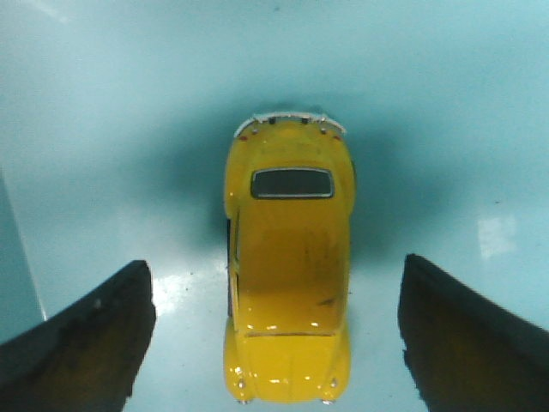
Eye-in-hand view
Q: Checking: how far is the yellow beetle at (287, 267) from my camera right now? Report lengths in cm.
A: Approximately 12.2 centimeters
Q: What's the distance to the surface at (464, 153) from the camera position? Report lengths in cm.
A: Approximately 16.0 centimeters
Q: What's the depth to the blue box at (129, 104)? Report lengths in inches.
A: Approximately 6.1 inches
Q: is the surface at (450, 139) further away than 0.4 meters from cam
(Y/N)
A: N
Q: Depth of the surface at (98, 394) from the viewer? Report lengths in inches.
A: Approximately 3.3 inches
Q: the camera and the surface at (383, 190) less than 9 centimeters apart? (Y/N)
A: N
